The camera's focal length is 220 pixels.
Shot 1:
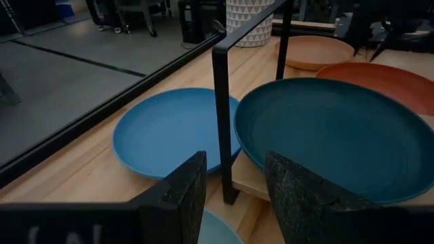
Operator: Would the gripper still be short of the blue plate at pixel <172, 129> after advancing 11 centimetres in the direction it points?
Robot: yes
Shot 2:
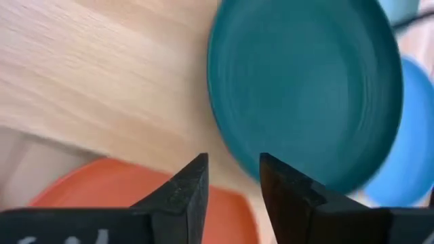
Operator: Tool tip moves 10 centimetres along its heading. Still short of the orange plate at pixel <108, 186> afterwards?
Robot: no
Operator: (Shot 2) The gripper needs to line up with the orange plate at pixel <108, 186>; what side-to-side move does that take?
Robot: left by 9.6 centimetres
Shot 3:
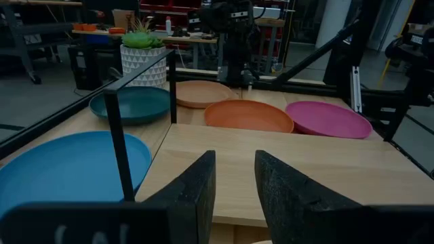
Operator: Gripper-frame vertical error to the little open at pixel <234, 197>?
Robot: down by 12.1 centimetres
